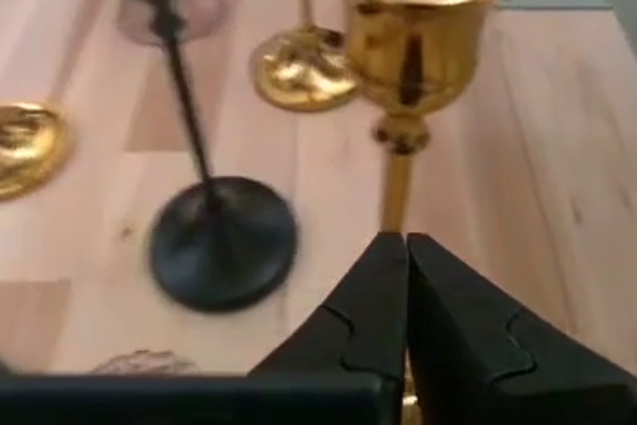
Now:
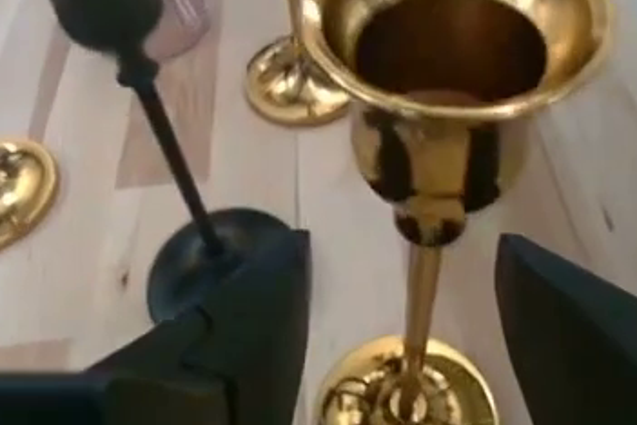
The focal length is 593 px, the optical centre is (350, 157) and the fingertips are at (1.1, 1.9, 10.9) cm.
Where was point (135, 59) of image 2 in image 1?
[165, 11]
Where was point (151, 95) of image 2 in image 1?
[176, 46]
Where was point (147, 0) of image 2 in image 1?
out of view
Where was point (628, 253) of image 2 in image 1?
[593, 245]
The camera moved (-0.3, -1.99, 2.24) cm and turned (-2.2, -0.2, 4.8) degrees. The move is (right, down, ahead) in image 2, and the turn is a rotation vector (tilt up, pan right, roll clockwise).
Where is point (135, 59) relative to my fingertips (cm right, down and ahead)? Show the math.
Match in image 1: (165, 11)
Lens distortion: small
Without the rotation = (165, 11) rotated by (2.2, 0.2, -4.8) degrees = (153, 3)
Disparity in y = 3 - 59 = -56 px
Pixels from centre = 3 - 157 = -154 px
Depth = (focal length * move down - pixels from centre * move ahead) / disparity = (593 * (-1.99) - (-154) * 2.24) / (-56) = (-1180.07 - (-344.96)) / (-56) = -835.11 / (-56) = 14.9 cm
Right of the camera = (x - centre x) * depth / focal length = (135 - 350) * 14.9 / 593 = -5.4 cm
Down from the camera = (y - centre y) * depth / focal length = (59 - 157) * 14.9 / 593 = -2.5 cm
From the fingertips = (right, down, depth) - fingertips = (-5.4, -2.5, 14.9) - (1.1, 1.9, 10.9) = (-6.5, -4.4, 4.0) cm
Between the fingers? no
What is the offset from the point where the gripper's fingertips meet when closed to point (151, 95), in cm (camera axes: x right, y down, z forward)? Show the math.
Match in image 1: (176, 46)
Lens distortion: small
Without the rotation = (176, 46) rotated by (2.2, 0.2, -4.8) degrees = (167, 37)
Disparity in y = 37 - 95 = -58 px
Pixels from centre = 37 - 157 = -120 px
Depth = (focal length * move down - pixels from centre * move ahead) / disparity = (593 * (-1.99) - (-120) * 2.24) / (-58) = (-1180.07 - (-268.8)) / (-58) = -911.27 / (-58) = 15.7 cm
Right of the camera = (x - centre x) * depth / focal length = (151 - 350) * 15.7 / 593 = -5.3 cm
Down from the camera = (y - centre y) * depth / focal length = (95 - 157) * 15.7 / 593 = -1.6 cm
From the fingertips = (right, down, depth) - fingertips = (-5.3, -1.6, 15.7) - (1.1, 1.9, 10.9) = (-6.4, -3.5, 4.8) cm
Between the fingers? no
